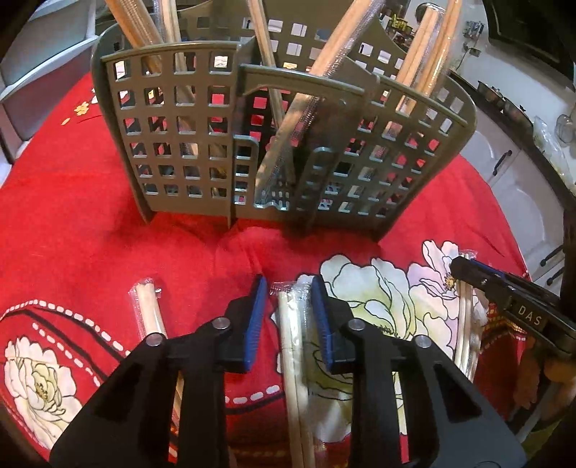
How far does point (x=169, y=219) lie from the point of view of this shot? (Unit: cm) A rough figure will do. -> 13 cm
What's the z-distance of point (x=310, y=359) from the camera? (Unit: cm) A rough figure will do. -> 10 cm
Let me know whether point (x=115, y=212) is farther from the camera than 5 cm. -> yep
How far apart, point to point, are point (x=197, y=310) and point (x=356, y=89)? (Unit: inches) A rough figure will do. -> 5 in
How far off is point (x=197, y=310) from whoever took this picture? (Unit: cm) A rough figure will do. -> 10 cm
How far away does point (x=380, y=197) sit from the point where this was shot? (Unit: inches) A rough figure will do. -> 5 in
